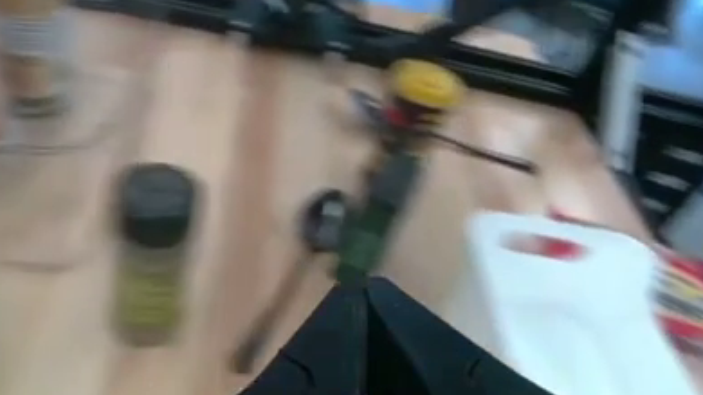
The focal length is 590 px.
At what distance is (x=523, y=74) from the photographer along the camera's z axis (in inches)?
29.07

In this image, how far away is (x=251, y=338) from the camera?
36.2cm

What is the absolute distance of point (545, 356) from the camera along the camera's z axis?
41.9 cm

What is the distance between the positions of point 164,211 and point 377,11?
58.0cm

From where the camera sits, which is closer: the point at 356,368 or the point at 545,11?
the point at 356,368

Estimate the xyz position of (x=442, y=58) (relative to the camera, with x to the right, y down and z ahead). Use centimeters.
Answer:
(10.7, -16.5, 70.4)

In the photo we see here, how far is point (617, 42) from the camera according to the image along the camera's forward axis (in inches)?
26.58

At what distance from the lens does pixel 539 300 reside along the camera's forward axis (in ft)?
1.429

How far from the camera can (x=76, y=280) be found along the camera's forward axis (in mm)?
357

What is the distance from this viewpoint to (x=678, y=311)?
1.412ft

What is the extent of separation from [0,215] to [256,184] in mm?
186

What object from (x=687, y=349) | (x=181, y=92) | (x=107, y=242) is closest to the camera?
(x=107, y=242)

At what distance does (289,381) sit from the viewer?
6.6 centimetres

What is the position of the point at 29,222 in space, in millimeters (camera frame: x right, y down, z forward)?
(-217, 17, 379)

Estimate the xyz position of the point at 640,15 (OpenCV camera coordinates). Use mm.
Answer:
(314, -199, 653)

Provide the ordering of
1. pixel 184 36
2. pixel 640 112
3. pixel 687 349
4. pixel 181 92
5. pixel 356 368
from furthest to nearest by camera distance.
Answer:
pixel 640 112 → pixel 184 36 → pixel 181 92 → pixel 687 349 → pixel 356 368

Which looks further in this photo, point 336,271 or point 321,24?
point 321,24

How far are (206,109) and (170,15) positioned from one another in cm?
17.0

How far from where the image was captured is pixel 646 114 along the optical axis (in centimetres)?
74.2

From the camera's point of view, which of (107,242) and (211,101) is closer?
(107,242)

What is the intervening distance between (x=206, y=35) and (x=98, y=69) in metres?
0.139

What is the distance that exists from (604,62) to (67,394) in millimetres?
642

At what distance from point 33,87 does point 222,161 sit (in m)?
0.156
